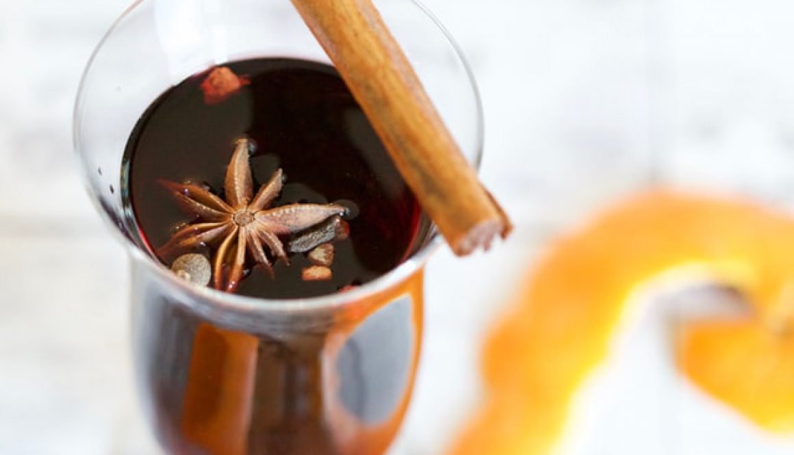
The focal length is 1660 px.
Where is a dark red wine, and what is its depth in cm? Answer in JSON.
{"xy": [287, 142], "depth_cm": 26.1}
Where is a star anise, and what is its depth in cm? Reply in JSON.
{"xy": [241, 219], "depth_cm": 25.4}
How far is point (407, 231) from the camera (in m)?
0.254
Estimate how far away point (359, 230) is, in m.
0.254
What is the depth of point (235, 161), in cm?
25.6
